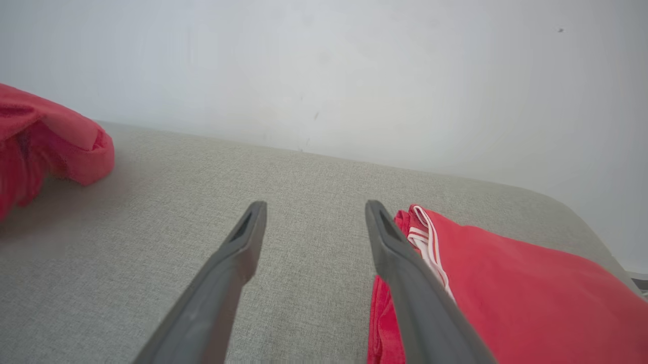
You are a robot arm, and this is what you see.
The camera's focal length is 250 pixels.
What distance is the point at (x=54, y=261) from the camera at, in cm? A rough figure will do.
The depth is 20 centimetres.
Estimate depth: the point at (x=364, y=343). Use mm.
Maybe 176 millimetres.
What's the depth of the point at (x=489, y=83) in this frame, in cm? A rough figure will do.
About 42 centimetres from the camera.
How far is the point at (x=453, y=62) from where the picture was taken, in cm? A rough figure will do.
Looks like 41 centimetres.
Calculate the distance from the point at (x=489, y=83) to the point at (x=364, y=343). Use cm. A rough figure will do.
approx 45 centimetres
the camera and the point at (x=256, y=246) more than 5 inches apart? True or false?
false
